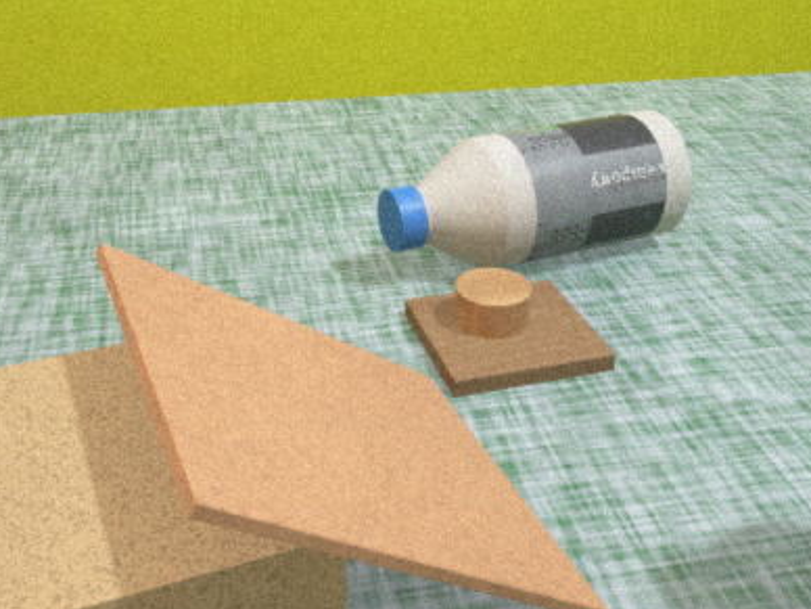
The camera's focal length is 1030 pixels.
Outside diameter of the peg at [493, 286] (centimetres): 3.3
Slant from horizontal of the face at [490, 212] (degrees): 74
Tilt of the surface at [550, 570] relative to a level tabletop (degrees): 35
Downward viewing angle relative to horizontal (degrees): 31
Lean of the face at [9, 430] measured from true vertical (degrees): 90
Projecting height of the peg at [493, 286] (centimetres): 1.7
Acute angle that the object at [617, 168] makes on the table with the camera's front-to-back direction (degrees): 64
